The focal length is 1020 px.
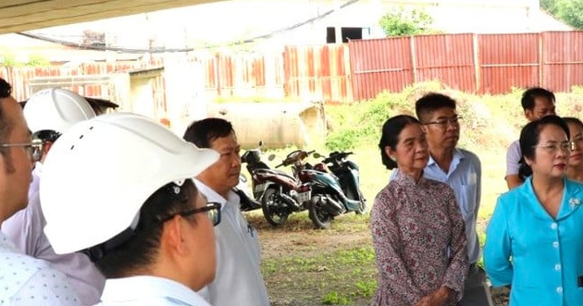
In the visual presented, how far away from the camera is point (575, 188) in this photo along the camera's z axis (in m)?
4.58

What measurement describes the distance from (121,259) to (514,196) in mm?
3146

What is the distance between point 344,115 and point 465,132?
3750mm

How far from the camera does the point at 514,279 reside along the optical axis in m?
4.66

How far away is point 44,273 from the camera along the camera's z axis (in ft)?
6.75

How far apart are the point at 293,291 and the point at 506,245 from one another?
5267 millimetres

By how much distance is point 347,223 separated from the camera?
14.5 metres

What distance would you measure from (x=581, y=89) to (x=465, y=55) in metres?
3.08

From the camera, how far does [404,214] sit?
480cm

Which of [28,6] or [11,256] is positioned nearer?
[11,256]

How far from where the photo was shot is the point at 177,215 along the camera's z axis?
5.98 feet

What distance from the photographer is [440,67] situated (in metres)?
26.2

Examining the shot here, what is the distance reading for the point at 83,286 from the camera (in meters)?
3.28

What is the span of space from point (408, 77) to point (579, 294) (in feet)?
72.1

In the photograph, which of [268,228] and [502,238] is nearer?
[502,238]

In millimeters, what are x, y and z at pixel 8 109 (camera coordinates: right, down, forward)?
(-634, -97, 2340)

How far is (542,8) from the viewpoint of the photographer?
44.1m

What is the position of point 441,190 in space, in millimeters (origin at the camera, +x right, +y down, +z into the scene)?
(730, 184, 4901)

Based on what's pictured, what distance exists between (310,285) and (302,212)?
5647 mm

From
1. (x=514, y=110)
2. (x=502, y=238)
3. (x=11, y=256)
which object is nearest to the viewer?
(x=11, y=256)

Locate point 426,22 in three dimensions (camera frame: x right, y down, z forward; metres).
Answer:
(4.25, -4.12, 32.00)

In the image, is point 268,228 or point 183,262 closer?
point 183,262

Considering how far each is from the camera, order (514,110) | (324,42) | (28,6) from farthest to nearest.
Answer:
(324,42), (514,110), (28,6)
